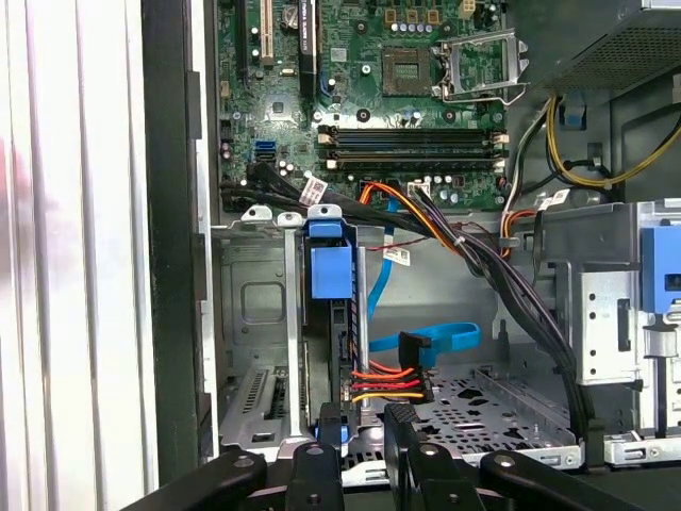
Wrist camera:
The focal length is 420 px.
[request] What depth does the camera see the red-yellow-black power plug at pixel (389, 378) at?
[reply] 22.6cm
[request] Assess if point (176, 66) is at a larger distance from the camera than point (36, 411). True or false?
[reply] false
[request] Say whether point (548, 471) is located less than 6cm from the camera that shot this. True or false?
[reply] false
[request] Who is nearer to the camera, point (497, 365) or point (300, 492)?
[reply] point (300, 492)
[request] Tell me the distance between point (407, 226) and the red-yellow-black power plug at pixel (389, 378).
[reply] 12.5cm
